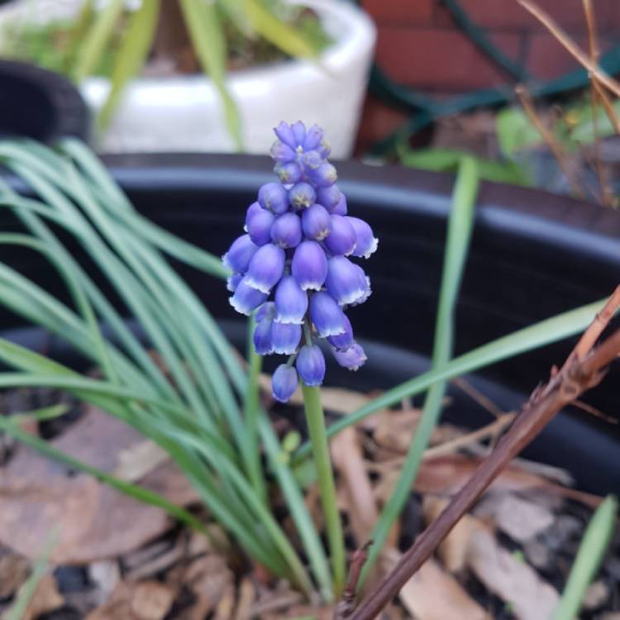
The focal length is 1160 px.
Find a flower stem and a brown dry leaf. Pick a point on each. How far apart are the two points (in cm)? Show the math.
Flower stem: at (325, 482), depth ≈ 23.0 cm
Brown dry leaf: at (355, 483), depth ≈ 29.1 cm
Gap across the image ≈ 1.2 cm
Depth gap = 29.1 - 23.0 = 6.1 cm
Straight-line distance = sqrt(gap across the image^2 + depth gap^2) = sqrt(1.2^2 + 6.1^2) = 6.2 cm
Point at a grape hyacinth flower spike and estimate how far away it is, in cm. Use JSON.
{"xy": [300, 263], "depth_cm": 19.7}
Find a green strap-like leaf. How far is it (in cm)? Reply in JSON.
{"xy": [439, 349], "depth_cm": 25.7}
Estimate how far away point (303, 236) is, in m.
0.199
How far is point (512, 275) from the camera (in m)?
0.273
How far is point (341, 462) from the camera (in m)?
0.298
